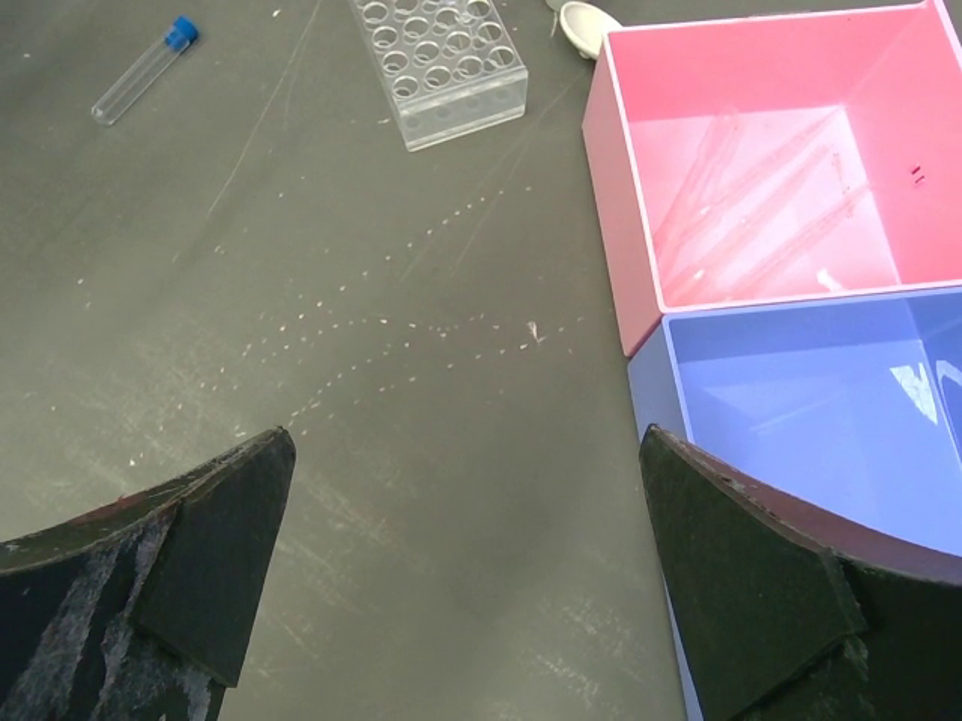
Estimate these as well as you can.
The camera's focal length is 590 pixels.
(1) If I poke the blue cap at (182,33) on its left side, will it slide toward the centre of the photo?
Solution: Yes
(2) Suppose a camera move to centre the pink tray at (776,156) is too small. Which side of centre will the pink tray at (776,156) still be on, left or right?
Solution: Right
